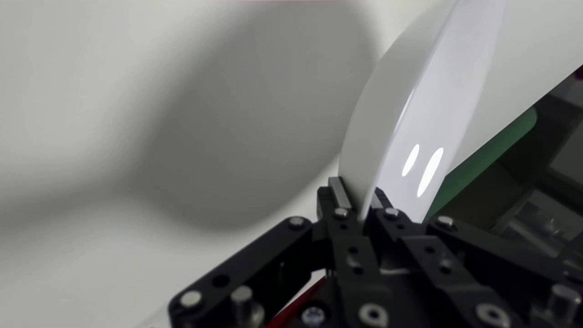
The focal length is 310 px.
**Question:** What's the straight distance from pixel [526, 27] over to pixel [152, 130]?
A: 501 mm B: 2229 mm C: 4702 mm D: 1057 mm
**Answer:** A

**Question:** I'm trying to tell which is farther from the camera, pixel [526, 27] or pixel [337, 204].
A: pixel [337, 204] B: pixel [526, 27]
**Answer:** B

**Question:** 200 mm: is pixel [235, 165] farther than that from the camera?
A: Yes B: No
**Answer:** A

